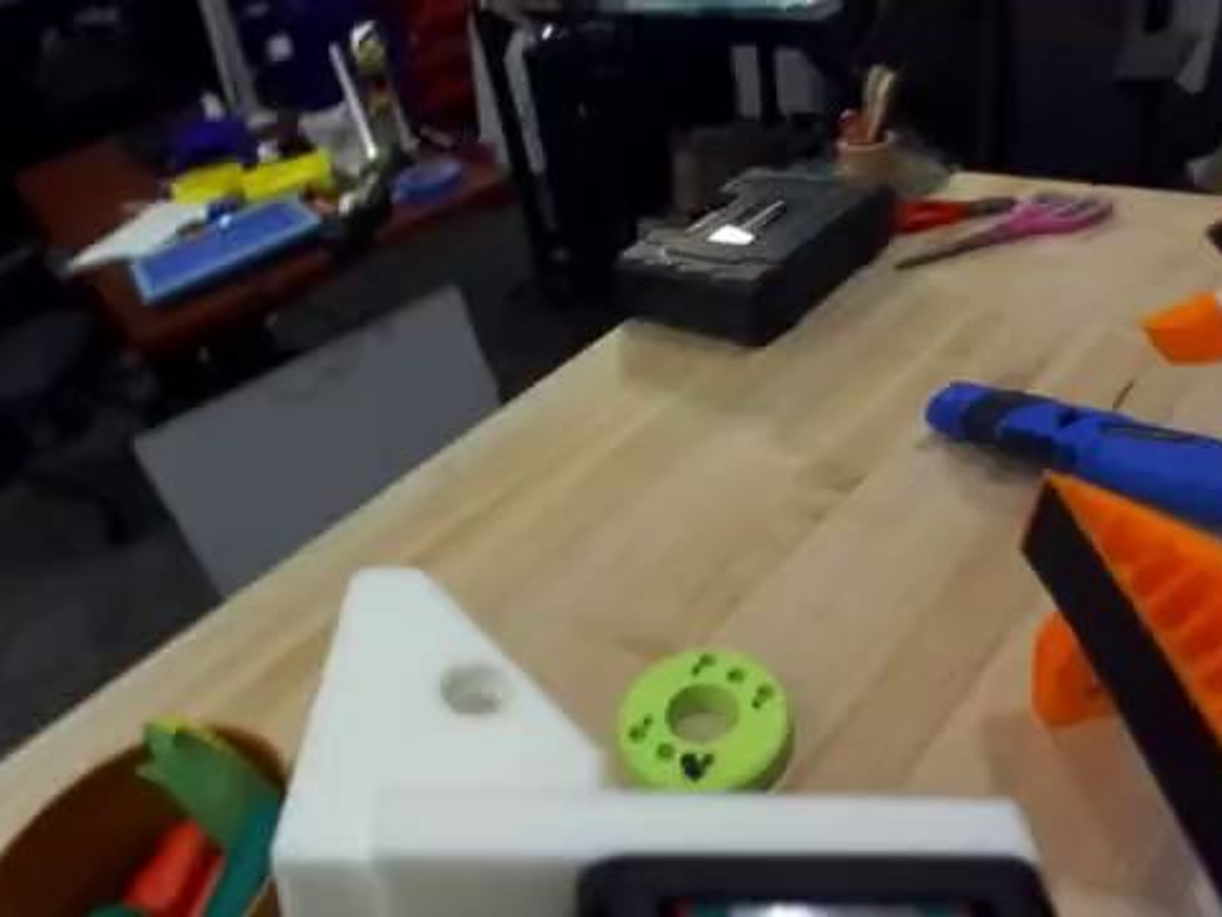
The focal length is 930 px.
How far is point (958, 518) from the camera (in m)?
0.580
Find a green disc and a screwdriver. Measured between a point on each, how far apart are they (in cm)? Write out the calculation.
Green disc: at (701, 722), depth ≈ 49.5 cm
Screwdriver: at (1190, 472), depth ≈ 51.7 cm
Offset in the image plane ≈ 30.6 cm
Depth offset = 51.7 - 49.5 = 2.2 cm
Distance = √(offset in the image plane² + depth offset²) = √(30.6² + 2.2²) = 30.7 cm
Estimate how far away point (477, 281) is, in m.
3.147
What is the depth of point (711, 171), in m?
2.447
